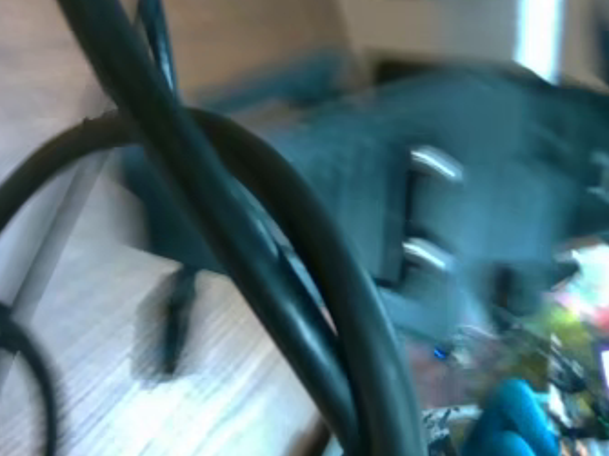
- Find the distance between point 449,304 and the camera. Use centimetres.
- 13.7 centimetres, roughly.
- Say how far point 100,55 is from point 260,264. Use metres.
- That's roughly 0.032 metres.
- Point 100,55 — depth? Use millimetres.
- 75 millimetres or so.
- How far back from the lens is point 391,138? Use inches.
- About 5.0 inches.
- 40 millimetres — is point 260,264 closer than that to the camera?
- No.
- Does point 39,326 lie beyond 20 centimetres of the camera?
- Yes.
